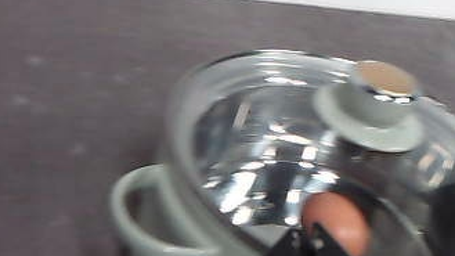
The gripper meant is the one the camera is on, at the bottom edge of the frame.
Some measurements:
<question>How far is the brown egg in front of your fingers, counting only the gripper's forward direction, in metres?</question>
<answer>0.269m</answer>
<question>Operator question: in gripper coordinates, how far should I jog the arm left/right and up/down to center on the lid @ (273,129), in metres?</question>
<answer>0.025m left, 0.101m down</answer>
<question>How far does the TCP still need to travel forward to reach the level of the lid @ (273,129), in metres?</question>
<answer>0.321m</answer>
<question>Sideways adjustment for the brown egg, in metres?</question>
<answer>0.017m right</answer>
